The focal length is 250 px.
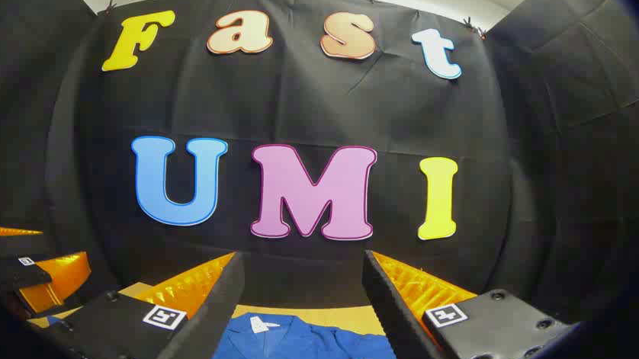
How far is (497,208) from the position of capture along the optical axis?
2.565ft

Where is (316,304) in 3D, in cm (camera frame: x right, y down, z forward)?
(0.0, 47.1, 71.0)

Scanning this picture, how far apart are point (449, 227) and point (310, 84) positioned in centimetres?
70.8

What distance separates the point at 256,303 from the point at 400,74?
1.01 meters

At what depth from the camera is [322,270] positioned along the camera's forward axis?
0.70 meters

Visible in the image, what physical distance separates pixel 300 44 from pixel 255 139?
40.7 cm

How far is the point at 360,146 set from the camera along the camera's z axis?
2.299ft

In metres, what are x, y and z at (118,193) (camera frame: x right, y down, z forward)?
(-0.655, 0.079, 0.605)

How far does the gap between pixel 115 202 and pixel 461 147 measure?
1219 mm

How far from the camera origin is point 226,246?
67.3cm

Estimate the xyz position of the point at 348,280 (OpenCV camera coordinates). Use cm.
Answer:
(9.6, 36.5, 70.9)

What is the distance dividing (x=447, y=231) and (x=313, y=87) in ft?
2.28

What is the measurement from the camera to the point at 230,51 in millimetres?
678

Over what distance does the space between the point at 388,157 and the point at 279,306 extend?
64.4cm

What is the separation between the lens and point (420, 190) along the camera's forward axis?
727mm

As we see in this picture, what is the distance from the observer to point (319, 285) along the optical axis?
70.3cm

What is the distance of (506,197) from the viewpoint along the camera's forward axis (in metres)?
0.79

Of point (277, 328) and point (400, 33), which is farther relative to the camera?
point (400, 33)

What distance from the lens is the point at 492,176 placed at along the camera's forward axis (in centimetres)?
78.2

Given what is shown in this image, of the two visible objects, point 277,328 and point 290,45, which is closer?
point 277,328
